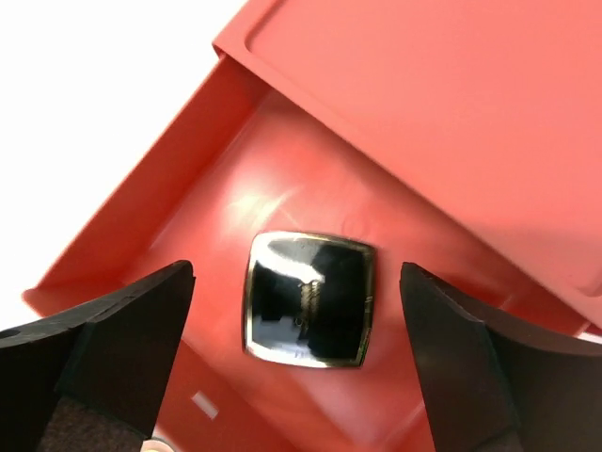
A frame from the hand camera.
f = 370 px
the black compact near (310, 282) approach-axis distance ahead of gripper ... 1.7 centimeters.
